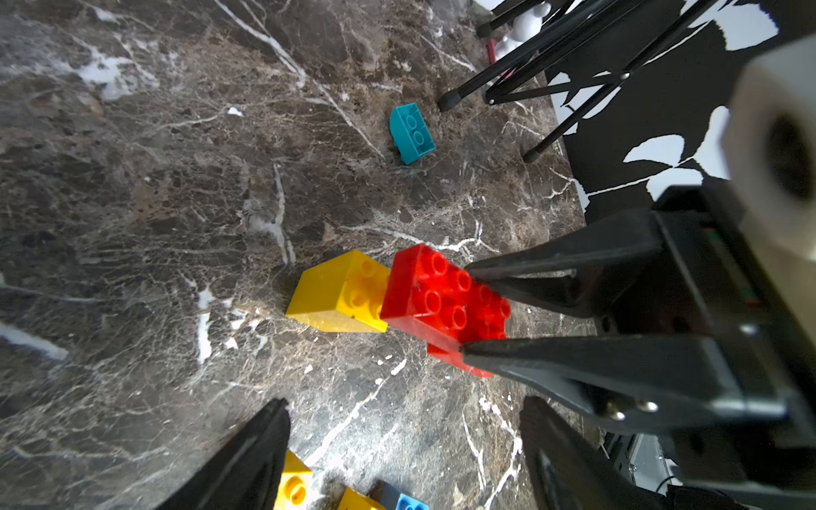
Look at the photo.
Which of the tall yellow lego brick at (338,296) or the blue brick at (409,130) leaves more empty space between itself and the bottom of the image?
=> the blue brick
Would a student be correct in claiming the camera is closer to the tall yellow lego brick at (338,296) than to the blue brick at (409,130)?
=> yes
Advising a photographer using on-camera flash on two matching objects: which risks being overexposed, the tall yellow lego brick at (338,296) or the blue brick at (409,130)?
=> the tall yellow lego brick
